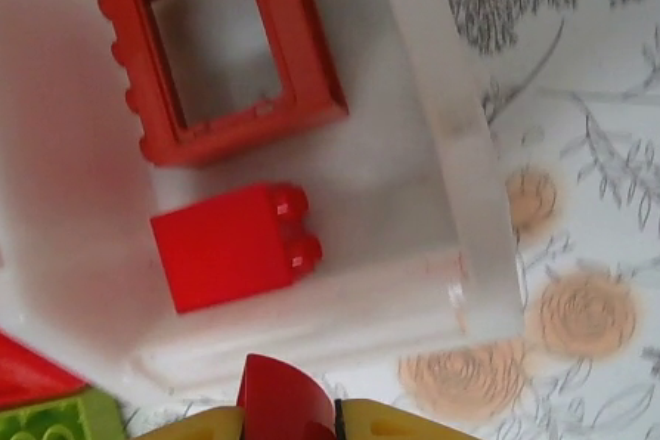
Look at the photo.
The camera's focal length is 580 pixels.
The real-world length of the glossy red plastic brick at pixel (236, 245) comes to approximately 0.044 m.
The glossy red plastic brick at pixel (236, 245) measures 0.030 m across.
